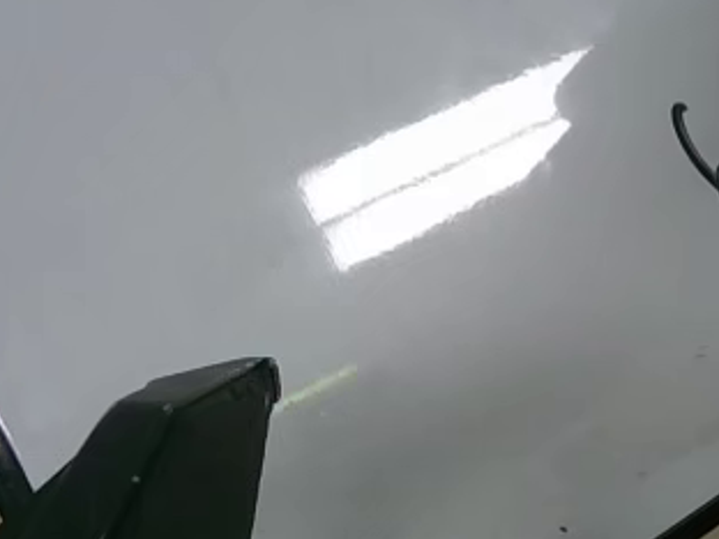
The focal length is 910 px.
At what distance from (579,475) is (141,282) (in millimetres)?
79

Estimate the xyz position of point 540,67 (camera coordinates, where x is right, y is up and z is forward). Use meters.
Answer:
(0.034, 0.037, 0.166)

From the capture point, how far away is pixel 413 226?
15.6 cm

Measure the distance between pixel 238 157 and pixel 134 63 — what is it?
0.022 meters

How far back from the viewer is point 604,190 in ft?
0.536

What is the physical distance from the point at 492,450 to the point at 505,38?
7.5 cm

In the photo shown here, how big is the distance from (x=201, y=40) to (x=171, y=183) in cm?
2.5

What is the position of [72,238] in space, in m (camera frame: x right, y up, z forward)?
(-0.043, 0.005, 0.146)

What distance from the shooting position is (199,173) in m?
0.151

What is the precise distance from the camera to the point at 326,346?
149mm

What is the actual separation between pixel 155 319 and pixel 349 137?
44mm

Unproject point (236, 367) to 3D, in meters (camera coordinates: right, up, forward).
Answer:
(-0.013, -0.011, 0.101)

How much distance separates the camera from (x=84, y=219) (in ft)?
0.481

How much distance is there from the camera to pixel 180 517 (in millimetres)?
77

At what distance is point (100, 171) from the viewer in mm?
148

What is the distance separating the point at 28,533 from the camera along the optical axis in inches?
2.68

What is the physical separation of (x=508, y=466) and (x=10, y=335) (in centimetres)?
8.0

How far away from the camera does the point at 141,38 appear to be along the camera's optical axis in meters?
0.154
